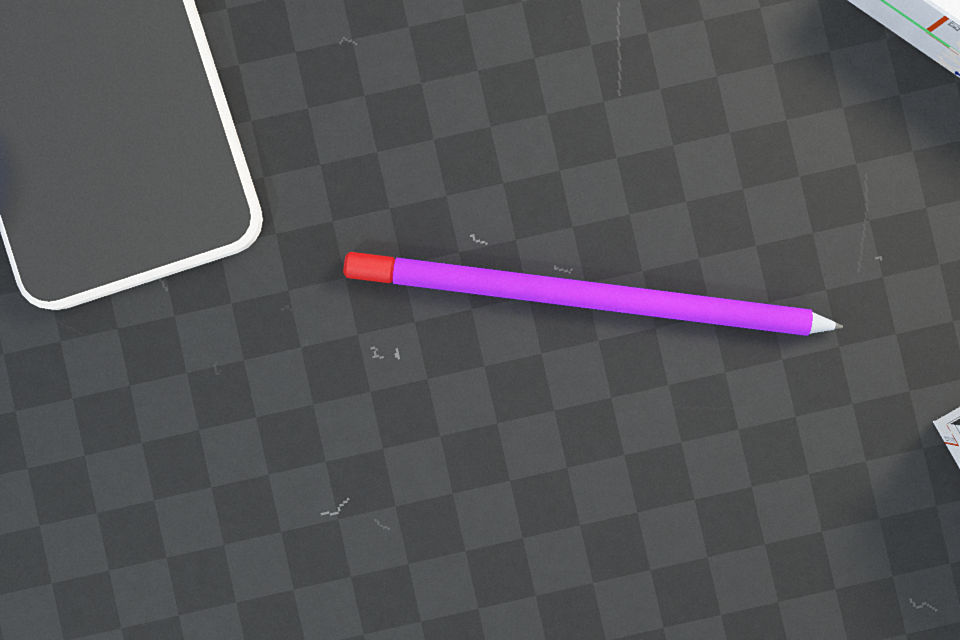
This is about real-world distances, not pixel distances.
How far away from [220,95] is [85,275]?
0.214 ft

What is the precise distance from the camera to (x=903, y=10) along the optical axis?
0.323m

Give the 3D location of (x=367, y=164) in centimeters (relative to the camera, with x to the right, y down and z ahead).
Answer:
(-3.3, -4.6, 33.8)

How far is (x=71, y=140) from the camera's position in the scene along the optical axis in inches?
12.99

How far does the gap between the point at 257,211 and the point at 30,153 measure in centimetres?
6.8

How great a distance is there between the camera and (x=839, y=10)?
1.112 feet

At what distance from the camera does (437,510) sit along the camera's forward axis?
0.335 m

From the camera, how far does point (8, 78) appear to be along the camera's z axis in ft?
1.084

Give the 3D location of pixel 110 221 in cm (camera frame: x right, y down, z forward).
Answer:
(-10.7, -2.9, 32.9)

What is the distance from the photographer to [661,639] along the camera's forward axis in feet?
1.094

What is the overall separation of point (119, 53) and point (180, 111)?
0.025 meters

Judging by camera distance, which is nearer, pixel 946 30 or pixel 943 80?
pixel 946 30

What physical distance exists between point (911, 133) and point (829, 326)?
64mm

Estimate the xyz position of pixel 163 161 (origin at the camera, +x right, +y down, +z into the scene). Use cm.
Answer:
(-9.2, -4.6, 33.0)

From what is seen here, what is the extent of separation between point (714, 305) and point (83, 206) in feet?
0.608

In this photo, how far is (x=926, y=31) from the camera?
325mm

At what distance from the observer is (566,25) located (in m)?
0.339

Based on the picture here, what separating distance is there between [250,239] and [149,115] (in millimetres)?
46

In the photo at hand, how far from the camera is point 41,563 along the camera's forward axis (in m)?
0.334
